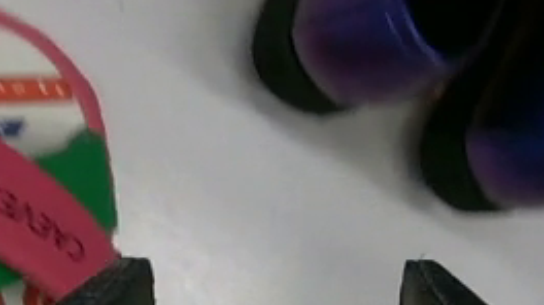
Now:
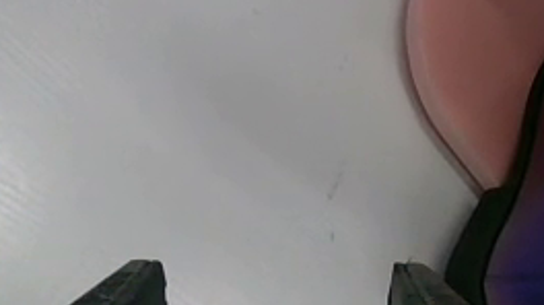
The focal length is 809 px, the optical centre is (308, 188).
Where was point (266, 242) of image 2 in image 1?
[38, 13]
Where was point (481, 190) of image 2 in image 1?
out of view
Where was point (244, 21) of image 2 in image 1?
out of view
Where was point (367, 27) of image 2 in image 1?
out of view
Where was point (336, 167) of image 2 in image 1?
out of view
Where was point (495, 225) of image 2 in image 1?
out of view
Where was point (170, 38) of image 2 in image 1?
out of view
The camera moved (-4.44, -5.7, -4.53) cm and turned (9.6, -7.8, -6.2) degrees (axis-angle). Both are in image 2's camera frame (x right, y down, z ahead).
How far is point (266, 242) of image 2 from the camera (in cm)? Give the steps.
Same point in image 1: (38, 13)
Lens distortion: small
Corrected for the turn = (38, 13) rotated by (-9.6, 7.8, 6.2) degrees = (173, 134)
Shift in y = 134 - 242 = -108 px
Pixels from centre = 134 - 188 = -54 px
Depth = (focal length * move down - pixels from centre * move ahead) / shift = (809 * (-5.7) - (-54) * (-4.53)) / (-108) = (-4611.3 - 244.62) / (-108) = -4855.92 / (-108) = 45.0 cm
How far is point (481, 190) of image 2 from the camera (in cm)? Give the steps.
Same point in image 1: out of view, so can't triangulate
Depth by eye ~ 51.7 cm
